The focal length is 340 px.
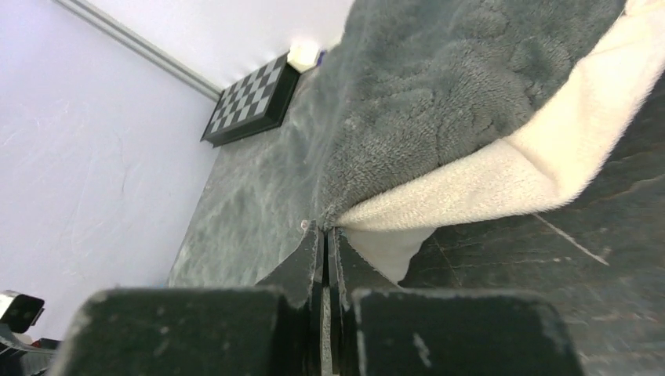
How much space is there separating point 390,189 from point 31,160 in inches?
31.62

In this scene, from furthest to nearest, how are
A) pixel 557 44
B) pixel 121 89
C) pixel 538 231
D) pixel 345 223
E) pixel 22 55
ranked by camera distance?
1. pixel 121 89
2. pixel 22 55
3. pixel 538 231
4. pixel 557 44
5. pixel 345 223

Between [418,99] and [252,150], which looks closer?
[418,99]

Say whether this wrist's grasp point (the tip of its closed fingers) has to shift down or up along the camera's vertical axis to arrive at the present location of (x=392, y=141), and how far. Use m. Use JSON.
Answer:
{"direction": "up", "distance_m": 0.037}

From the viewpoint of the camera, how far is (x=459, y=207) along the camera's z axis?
0.14 m

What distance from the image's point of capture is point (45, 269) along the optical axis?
26.19 inches

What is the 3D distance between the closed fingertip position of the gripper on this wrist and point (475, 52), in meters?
0.11

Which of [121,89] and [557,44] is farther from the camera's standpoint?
[121,89]

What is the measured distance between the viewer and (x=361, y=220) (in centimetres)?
13.3

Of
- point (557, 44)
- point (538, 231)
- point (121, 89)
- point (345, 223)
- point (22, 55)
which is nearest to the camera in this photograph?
point (345, 223)

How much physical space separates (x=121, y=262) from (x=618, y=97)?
2.858ft

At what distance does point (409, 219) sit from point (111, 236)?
800 mm

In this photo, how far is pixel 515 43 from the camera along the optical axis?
157 mm

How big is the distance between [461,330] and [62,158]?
0.87 meters

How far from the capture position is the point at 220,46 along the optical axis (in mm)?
729

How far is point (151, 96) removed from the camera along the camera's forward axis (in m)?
0.80

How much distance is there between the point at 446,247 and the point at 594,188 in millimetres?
118

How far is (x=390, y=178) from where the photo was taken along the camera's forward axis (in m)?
0.14

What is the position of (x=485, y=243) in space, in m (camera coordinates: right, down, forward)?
(0.128, 0.045, 0.280)

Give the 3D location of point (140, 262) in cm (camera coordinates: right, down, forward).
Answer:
(-43.8, 17.0, 77.7)

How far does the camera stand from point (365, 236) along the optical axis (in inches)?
5.61

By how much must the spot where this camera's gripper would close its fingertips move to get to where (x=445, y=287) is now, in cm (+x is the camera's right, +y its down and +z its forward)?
(9.9, 6.7, 13.8)

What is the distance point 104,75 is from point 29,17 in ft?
0.49

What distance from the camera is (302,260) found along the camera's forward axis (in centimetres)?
9.6

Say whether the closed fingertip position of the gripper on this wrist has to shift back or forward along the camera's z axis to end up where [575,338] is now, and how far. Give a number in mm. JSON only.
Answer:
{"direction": "forward", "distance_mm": 64}

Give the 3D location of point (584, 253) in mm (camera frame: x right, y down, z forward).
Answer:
(173, 44, 229)

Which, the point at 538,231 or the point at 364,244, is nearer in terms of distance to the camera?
the point at 364,244
